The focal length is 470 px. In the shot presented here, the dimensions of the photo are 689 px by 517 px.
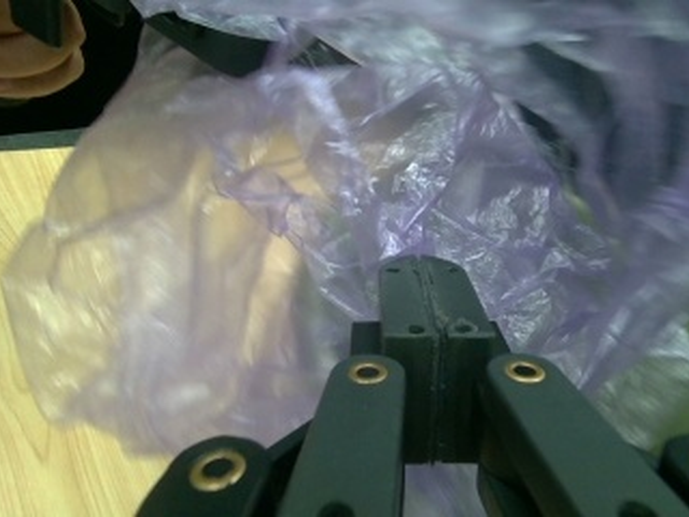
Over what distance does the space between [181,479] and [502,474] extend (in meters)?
0.045

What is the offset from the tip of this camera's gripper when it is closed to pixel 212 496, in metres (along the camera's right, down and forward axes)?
(-0.031, 0.019, -0.059)

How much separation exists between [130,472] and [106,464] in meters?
0.015

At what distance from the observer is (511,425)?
0.059 metres

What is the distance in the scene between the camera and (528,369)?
2.69 inches

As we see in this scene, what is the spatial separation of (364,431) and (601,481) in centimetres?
2.6

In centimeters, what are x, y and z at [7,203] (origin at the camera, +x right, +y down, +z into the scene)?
(-28.3, -4.6, 41.4)

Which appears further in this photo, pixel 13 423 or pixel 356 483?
pixel 13 423

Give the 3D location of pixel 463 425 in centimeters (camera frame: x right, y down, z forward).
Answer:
(2.0, 2.8, 7.7)

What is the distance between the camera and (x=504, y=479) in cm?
6.8

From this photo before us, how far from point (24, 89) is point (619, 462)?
0.238m

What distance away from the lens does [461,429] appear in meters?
0.078

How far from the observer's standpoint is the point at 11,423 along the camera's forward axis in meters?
0.285

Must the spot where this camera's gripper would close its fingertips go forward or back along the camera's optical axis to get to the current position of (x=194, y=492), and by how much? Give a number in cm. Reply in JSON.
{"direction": "back", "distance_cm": 5.8}

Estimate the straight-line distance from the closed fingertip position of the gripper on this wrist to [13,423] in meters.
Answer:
0.286

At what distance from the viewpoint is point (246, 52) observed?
15.6 cm

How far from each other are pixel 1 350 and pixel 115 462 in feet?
0.370

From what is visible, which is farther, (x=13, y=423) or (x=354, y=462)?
(x=13, y=423)

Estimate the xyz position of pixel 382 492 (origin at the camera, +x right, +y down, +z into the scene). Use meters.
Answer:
(0.004, 0.024, 0.048)

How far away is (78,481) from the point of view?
10.62 inches

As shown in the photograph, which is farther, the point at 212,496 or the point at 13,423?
the point at 13,423

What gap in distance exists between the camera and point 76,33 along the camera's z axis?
197 mm

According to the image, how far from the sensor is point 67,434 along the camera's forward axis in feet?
0.942
